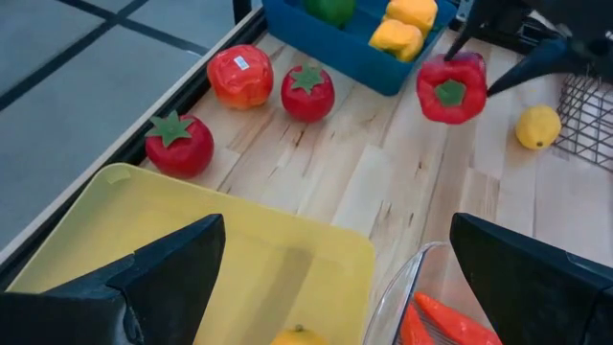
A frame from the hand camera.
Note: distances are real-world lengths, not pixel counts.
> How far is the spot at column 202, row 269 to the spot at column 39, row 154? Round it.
The distance is about 63 inches.
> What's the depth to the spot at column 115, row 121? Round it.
I'd say 55 inches.
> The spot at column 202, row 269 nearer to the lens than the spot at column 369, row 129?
Yes
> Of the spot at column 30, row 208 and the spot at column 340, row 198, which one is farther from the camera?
The more distant is the spot at column 30, row 208.
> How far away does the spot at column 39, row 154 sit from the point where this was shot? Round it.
Its depth is about 50 inches.
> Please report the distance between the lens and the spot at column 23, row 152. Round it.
50 inches.
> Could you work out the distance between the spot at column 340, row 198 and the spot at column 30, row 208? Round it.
It comes to 53 inches.
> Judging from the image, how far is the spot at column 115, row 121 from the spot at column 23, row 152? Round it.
Around 14 inches.
